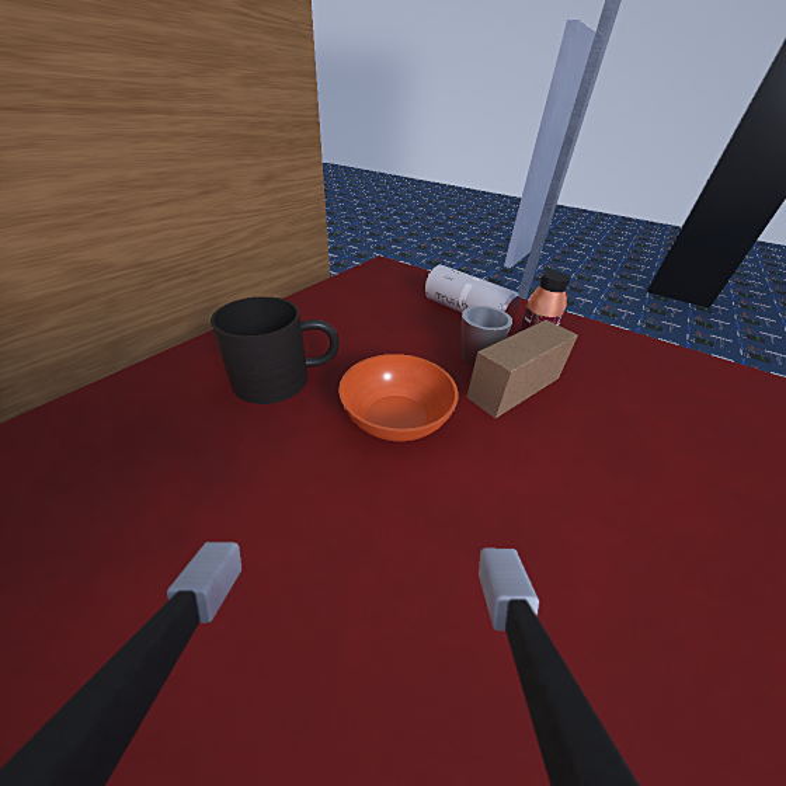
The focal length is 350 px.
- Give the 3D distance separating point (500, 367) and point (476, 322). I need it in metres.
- 0.120 m.
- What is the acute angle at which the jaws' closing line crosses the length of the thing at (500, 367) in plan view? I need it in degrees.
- 39 deg.
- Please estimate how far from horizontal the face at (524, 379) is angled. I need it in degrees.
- 90 deg.
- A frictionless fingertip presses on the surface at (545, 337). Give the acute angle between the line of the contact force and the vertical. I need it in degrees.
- 0 deg.
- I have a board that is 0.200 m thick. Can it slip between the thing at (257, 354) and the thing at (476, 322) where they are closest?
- No.
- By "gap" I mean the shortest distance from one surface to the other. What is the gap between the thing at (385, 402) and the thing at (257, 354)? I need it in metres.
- 0.035 m.
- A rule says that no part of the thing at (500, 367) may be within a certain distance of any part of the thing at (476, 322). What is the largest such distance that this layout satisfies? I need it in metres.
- 0.015 m.
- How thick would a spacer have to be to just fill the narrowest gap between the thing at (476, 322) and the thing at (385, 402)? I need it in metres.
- 0.067 m.
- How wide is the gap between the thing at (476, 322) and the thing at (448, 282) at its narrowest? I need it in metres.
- 0.042 m.
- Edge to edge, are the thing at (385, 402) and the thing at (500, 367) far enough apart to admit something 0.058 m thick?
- No.
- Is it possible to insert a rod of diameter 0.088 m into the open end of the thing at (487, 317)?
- No.
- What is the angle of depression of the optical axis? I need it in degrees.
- 41 deg.
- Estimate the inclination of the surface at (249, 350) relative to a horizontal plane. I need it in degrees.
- 90 deg.
